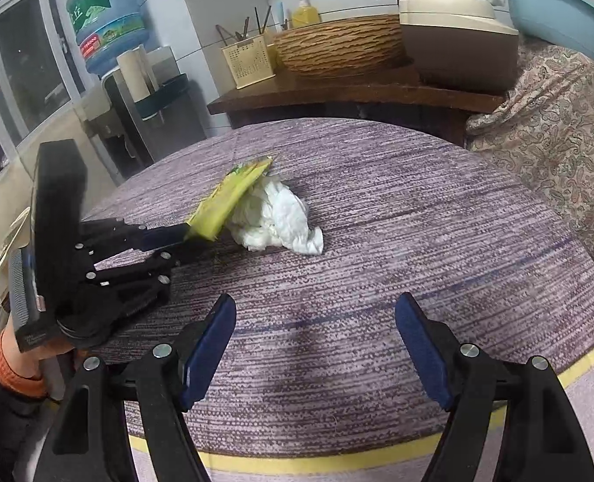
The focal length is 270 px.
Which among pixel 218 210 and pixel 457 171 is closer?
pixel 218 210

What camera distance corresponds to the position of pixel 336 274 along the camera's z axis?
0.606 ft

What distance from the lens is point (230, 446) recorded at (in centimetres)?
12.2

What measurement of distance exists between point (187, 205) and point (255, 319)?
0.627 feet

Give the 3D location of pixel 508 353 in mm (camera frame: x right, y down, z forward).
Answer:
(121, 69, 109)

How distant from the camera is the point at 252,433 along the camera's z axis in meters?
0.126

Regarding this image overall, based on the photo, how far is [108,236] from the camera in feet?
0.582

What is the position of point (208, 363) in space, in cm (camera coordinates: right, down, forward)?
(-3.2, 4.4, 8.4)

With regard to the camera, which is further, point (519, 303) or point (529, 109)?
point (529, 109)

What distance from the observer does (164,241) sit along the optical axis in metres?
0.204

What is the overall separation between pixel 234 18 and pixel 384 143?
2.769 feet

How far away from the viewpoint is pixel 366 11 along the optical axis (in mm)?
644

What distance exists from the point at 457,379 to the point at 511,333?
99mm

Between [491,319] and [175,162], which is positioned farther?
[175,162]

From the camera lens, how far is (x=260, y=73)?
2.421ft

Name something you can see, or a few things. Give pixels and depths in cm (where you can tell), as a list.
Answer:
- water cooler [108, 20]
- crumpled tissue [278, 218]: 19.4 cm
- woven basin [337, 48]: 46.5 cm
- wooden counter [337, 92]: 51.1 cm
- blue tub [563, 16]
- round table [373, 265]: 18.1 cm

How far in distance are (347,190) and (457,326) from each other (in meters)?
0.154

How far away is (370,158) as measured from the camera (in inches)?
10.49
